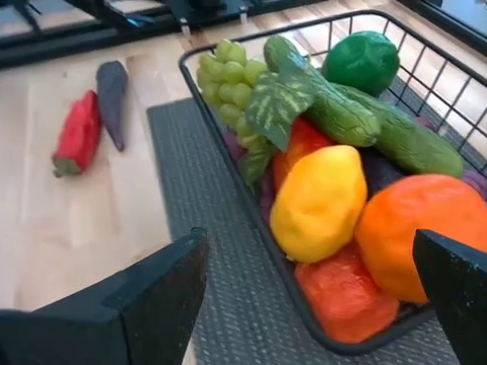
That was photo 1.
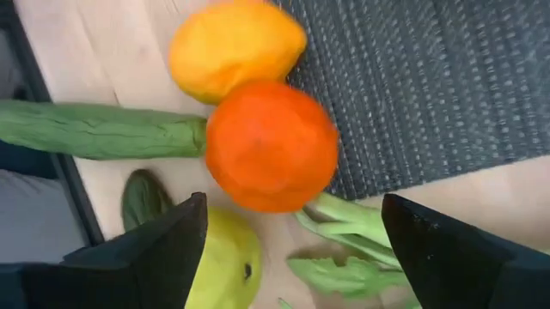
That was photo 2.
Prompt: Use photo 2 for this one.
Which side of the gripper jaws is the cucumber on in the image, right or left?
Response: left

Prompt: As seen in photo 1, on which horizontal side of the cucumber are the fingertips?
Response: left

